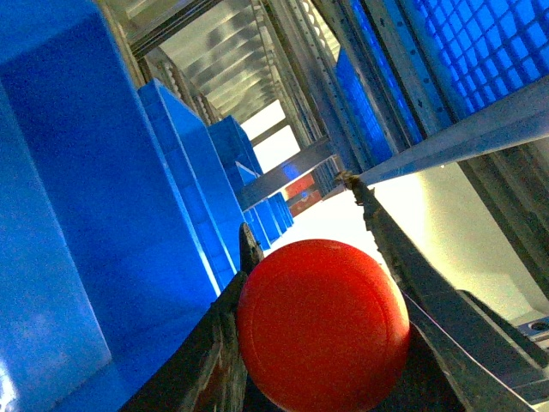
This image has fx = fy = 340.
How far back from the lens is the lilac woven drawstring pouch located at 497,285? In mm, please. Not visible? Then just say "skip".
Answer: skip
Which one is less deep in the scene, point 65,263 or the red button located at 321,322? Not visible? Then just say "skip".
Answer: It's the red button located at 321,322.
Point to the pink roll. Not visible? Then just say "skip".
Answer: skip
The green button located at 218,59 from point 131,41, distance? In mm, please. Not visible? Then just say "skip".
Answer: skip
